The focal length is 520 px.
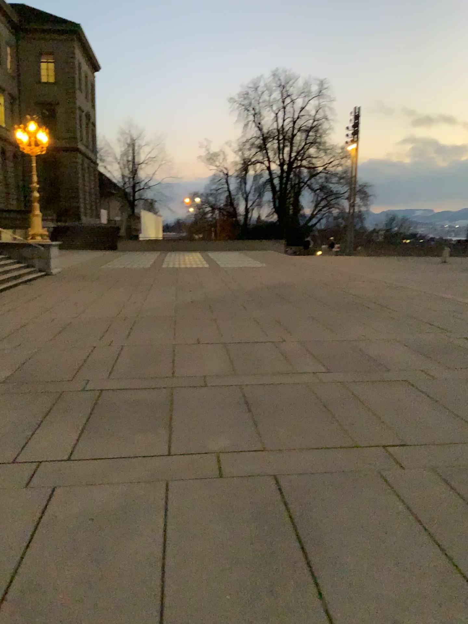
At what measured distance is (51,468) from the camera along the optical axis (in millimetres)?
3699

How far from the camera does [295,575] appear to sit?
100 inches

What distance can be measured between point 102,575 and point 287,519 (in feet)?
3.59

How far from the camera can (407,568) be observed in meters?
2.61

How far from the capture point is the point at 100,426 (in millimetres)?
4469

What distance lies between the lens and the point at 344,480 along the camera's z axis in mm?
3508

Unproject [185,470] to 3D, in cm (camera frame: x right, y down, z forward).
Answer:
(-34, 117, 368)

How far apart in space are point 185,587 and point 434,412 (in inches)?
124

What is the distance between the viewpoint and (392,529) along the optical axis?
2949 millimetres

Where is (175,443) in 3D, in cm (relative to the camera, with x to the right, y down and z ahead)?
(-46, 111, 415)

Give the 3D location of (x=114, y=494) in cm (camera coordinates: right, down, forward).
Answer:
(-76, 122, 333)

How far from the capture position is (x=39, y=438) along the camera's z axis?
13.8 feet

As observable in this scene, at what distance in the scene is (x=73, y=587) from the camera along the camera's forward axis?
2459 millimetres

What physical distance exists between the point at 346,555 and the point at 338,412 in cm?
218

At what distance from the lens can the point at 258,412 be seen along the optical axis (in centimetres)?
486
